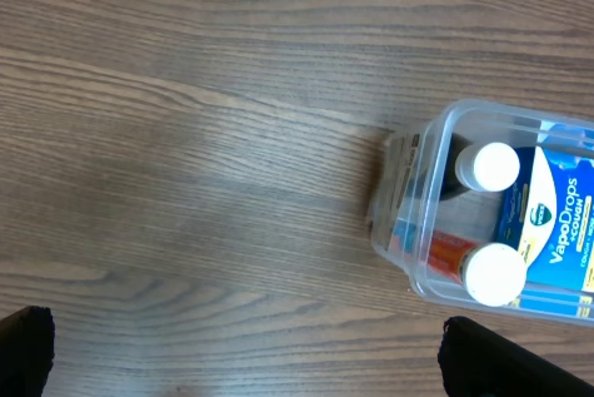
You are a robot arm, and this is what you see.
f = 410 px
Fingertips to the container at 409,209: how far in cm? Answer: 21.0cm
Please report the left/right offset of the white round cap at 495,268 from the gripper. Give it in cm. Answer: 13.5cm right
How far ahead of the fingertips, along the approach axis, is the white round cap at 495,268 in cm? Answer: 10.5cm
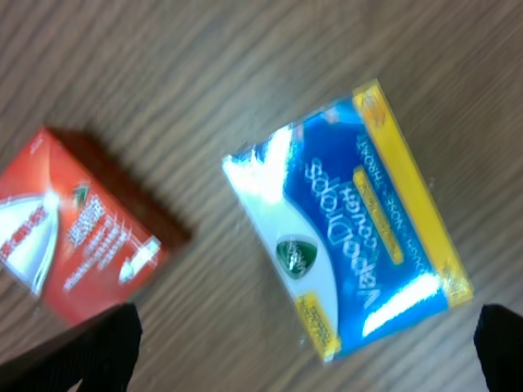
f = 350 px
Fingertips to the red box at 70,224: how far in cm? Answer: 14.0cm
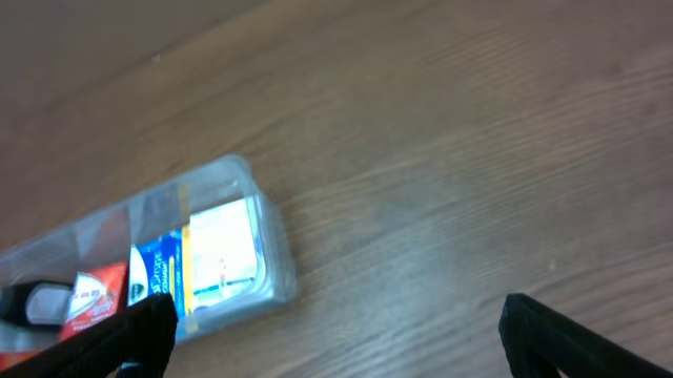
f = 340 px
Fingertips to the container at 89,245: how far in cm? Answer: 38.3cm
